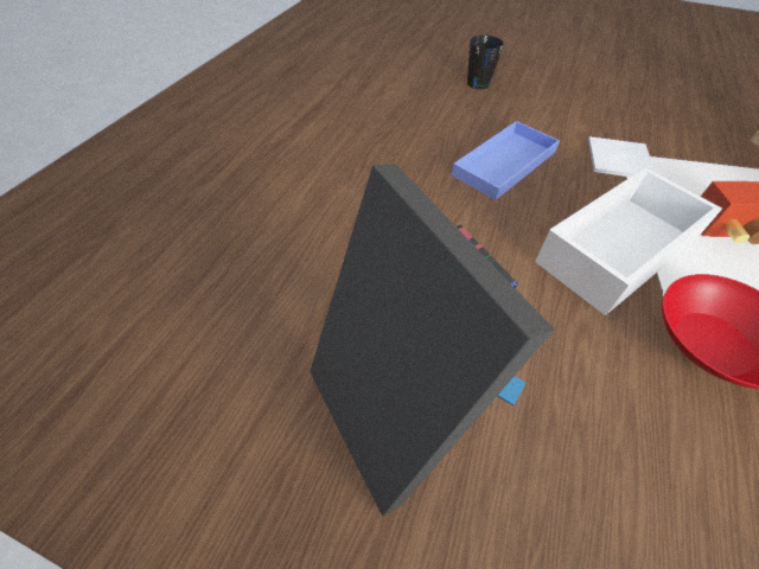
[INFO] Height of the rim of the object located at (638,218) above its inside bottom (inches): 1.7
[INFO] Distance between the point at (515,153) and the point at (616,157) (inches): 5.4
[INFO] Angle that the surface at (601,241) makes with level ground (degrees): 0
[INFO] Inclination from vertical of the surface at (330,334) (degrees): 17
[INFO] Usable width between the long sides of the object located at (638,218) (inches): 3.1
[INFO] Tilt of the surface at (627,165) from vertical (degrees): 90
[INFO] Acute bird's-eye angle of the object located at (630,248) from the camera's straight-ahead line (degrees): 51
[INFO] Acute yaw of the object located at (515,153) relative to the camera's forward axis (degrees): 43
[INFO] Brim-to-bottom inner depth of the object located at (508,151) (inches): 0.7
